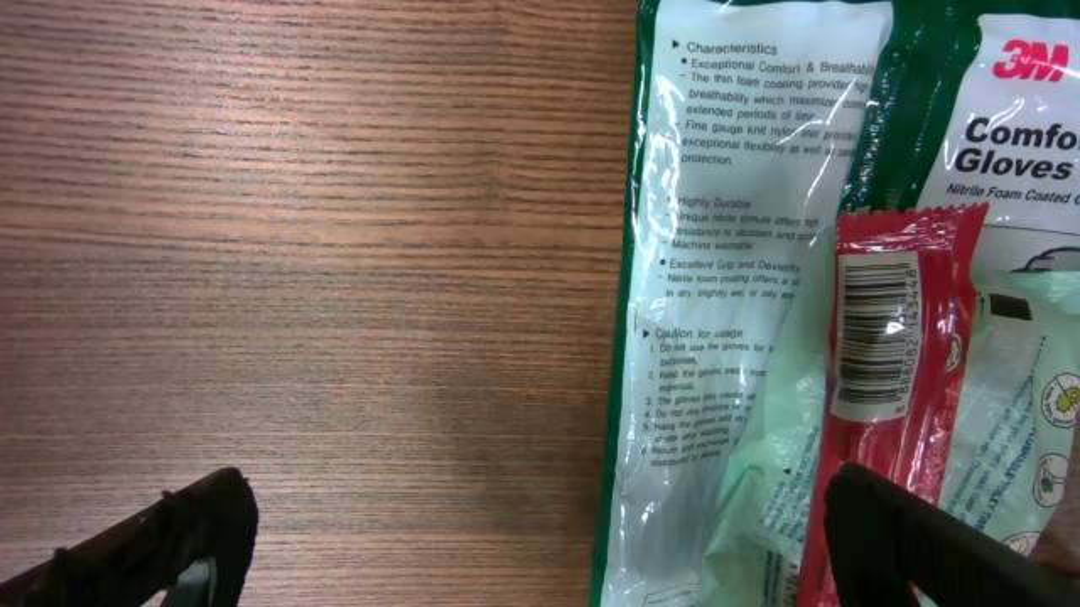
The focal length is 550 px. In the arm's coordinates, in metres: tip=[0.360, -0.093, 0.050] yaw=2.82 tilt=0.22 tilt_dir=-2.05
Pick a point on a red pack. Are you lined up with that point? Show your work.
Red pack: pixel (905, 289)
Spot straight below the gripper: (532, 374)
Offset right in the image ≈ 0.067 m
Offset up in the image ≈ 0.035 m
Image right, in the arm's axes = (cos(yaw), sin(yaw)) = (cos(2.82), sin(2.82)) = (-0.949, 0.316)
Image up, in the arm's axes = (-sin(yaw), cos(yaw)) = (-0.316, -0.949)
Move = offset right * image right + offset up * image up = 0.067 * (-0.949, 0.316) + 0.035 * (-0.316, -0.949) = (-0.075, -0.012) m
Goal = tip + move = (0.360, -0.093) + (-0.075, -0.012) = (0.285, -0.105) m
Distance to move = sqrt((-0.075)^2 + (-0.012)^2) = 0.076 m
Lined up (within 0.02 m)? 0.076 >= 0.02, so no
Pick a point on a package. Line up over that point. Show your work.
Package: pixel (751, 90)
Spot straight below the gripper: (532, 374)
Offset right in the image ≈ 0.050 m
Offset up in the image ≈ 0.074 m
Image right, in the arm's axes = (cos(yaw), sin(yaw)) = (cos(2.82), sin(2.82)) = (-0.949, 0.316)
Image up, in the arm's axes = (-sin(yaw), cos(yaw)) = (-0.316, -0.949)
Move = offset right * image right + offset up * image up = 0.050 * (-0.949, 0.316) + 0.074 * (-0.316, -0.949) = (-0.071, -0.054) m
Goal = tip + move = (0.360, -0.093) + (-0.071, -0.054) = (0.289, -0.147) m
Distance to move = sqrt((-0.071)^2 + (-0.054)^2) = 0.089 m
Lined up before the move (within 0.02 m)? 0.089 >= 0.02, so no
